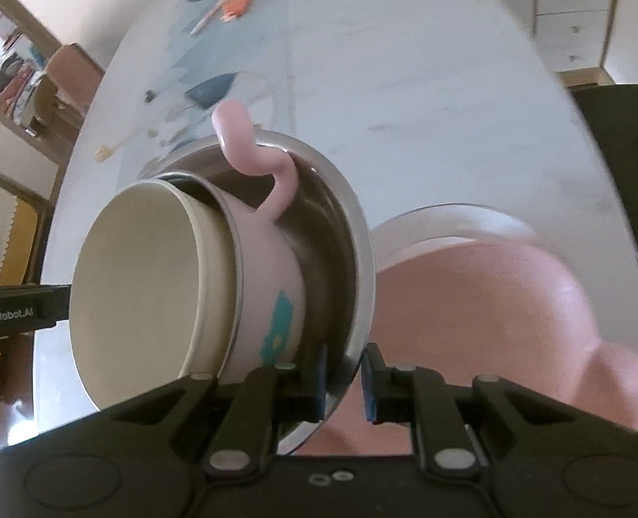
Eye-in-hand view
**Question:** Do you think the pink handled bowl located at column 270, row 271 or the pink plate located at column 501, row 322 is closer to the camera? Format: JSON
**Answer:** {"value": "pink handled bowl"}

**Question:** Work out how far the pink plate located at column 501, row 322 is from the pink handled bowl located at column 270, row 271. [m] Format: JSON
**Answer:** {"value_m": 0.180}

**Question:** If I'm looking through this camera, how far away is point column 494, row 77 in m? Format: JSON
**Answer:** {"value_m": 0.347}

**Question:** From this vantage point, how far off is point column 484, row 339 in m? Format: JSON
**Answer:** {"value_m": 0.245}

